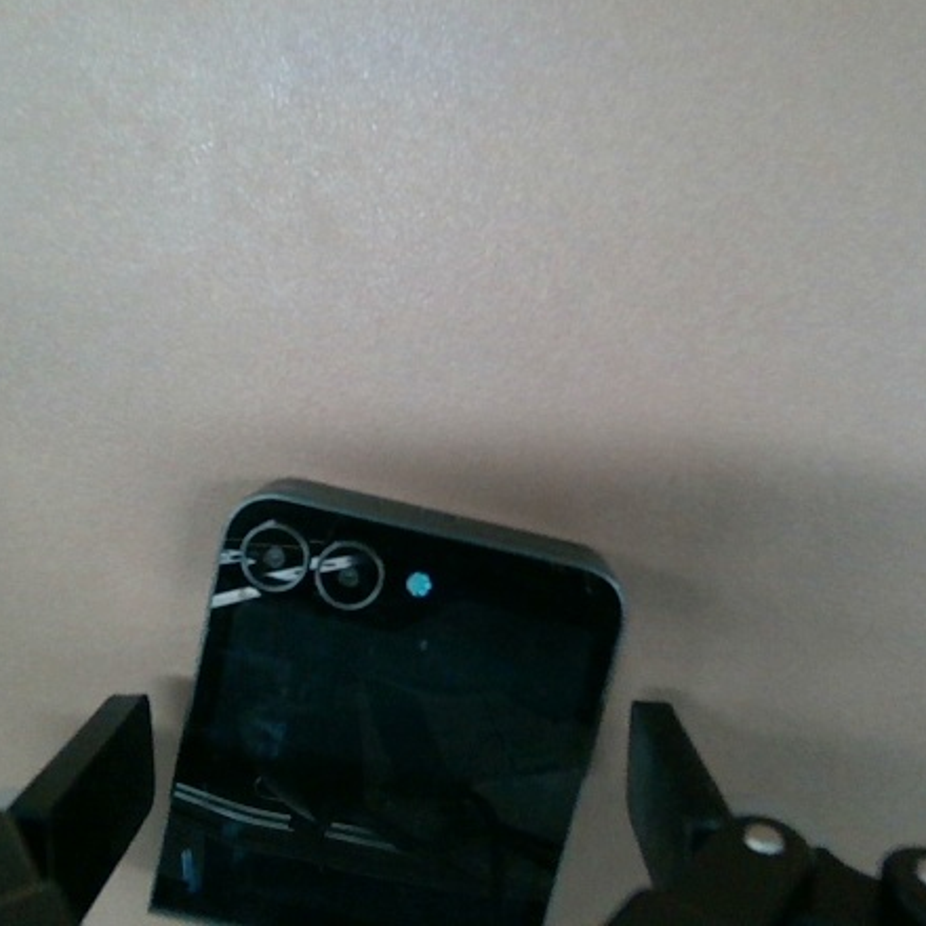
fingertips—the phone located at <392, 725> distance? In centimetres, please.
2.4 centimetres
